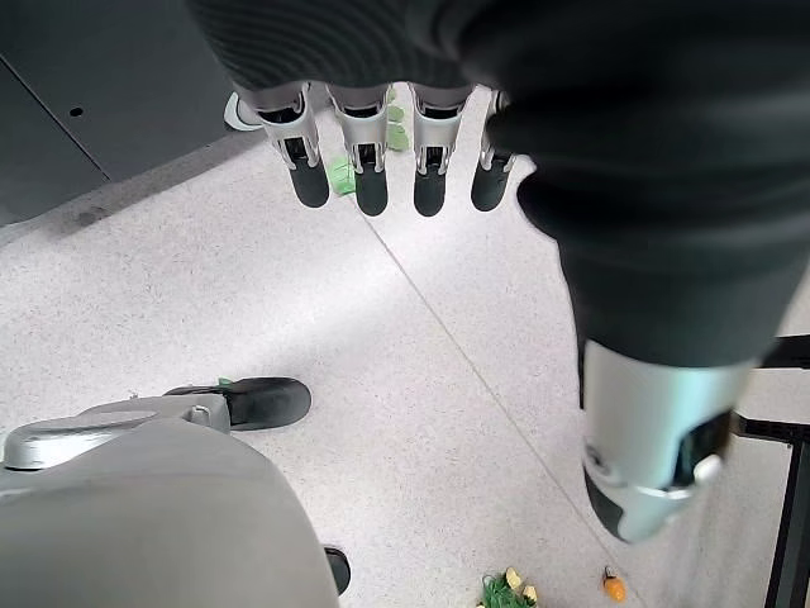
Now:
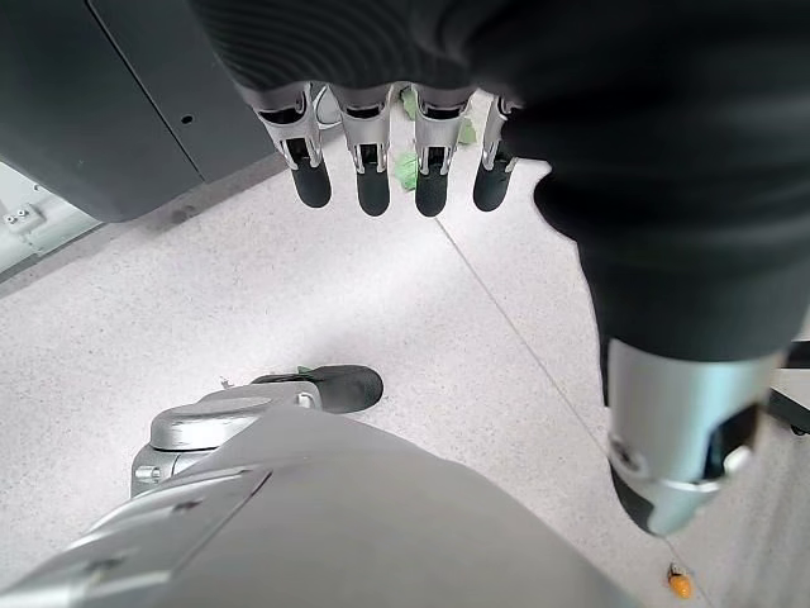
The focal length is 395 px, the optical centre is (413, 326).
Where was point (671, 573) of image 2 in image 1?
[605, 576]
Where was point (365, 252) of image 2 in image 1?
[294, 258]
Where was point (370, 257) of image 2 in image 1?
[299, 263]
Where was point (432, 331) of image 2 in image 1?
[364, 338]
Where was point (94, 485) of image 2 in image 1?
out of view
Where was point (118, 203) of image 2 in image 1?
[7, 203]
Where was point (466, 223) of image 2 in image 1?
[401, 230]
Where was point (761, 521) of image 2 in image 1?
[691, 519]
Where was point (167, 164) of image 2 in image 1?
[61, 161]
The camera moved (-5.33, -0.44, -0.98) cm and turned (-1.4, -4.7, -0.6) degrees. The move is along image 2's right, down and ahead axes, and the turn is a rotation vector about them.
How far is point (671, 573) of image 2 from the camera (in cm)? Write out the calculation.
In image 1: (605, 576)
Lens distortion: small
With the camera's turn undone = (605, 576) rotated by (1.4, 4.7, 0.6) degrees = (641, 576)
Shift in x = 641 - 671 = -30 px
Pixels from centre = 641 - 413 = 228 px
Depth = (focal length × move right - pixels from centre × move ahead) / shift = (395 × (-5.33) - 228 × (-0.98)) / (-30) = (-2105.35 - (-223.44)) / (-30) = -1881.91 / (-30) = 62.7 cm
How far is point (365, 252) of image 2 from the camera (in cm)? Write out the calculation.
In image 1: (294, 258)
Lens distortion: small
With the camera's turn undone = (294, 258) rotated by (1.4, 4.7, 0.6) degrees = (329, 248)
Shift in x = 329 - 365 = -36 px
Pixels from centre = 329 - 413 = -84 px
Depth = (focal length × move right - pixels from centre × move ahead) / shift = (395 × (-5.33) - (-84) × (-0.98)) / (-36) = (-2105.35 - 82.32) / (-36) = -2187.67 / (-36) = 60.8 cm
